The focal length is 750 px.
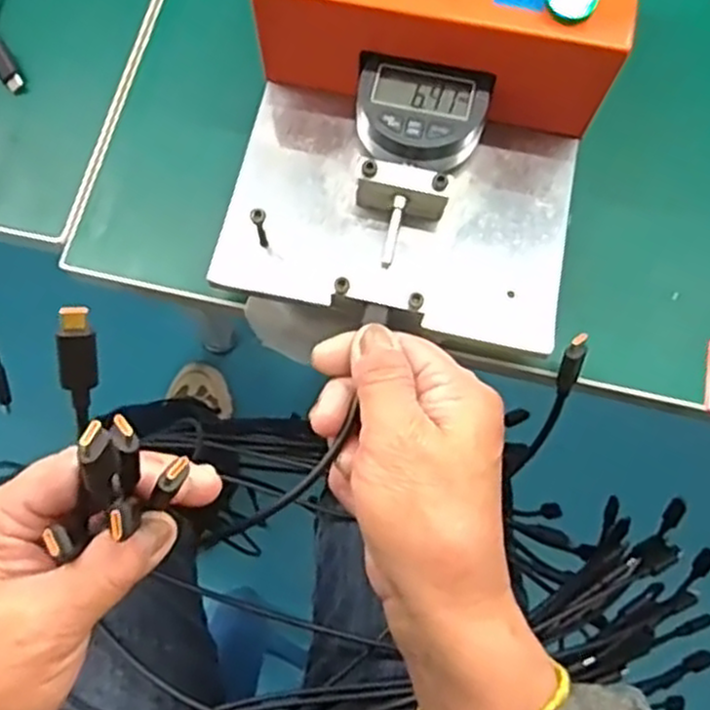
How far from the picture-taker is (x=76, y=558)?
0.244 metres

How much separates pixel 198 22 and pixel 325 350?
211mm

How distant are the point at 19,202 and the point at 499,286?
0.233 m

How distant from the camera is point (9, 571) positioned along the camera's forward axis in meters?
0.244

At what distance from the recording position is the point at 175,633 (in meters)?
0.529

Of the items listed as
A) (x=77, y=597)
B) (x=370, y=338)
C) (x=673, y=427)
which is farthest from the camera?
(x=673, y=427)

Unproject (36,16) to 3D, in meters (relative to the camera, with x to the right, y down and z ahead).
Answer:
(-0.170, -0.181, 0.377)

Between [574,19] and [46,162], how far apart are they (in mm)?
253

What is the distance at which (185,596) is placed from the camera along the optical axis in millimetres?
563

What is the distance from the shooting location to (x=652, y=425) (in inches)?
60.98

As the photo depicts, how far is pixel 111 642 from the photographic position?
49.7cm

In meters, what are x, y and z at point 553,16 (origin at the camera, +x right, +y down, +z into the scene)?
(0.077, -0.132, 0.279)

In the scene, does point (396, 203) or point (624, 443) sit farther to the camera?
point (624, 443)

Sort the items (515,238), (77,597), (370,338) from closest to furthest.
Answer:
(77,597)
(370,338)
(515,238)

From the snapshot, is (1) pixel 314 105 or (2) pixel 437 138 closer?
(2) pixel 437 138

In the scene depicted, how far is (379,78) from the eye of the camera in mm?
312

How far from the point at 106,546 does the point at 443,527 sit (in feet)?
0.355

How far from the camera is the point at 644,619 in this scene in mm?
472

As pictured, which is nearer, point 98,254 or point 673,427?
point 98,254

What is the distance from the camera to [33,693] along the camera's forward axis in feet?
0.773

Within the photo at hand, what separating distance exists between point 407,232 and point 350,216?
0.026m

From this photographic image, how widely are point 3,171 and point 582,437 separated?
1.444 meters

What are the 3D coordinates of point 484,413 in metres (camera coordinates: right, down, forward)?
(0.046, 0.019, 0.274)
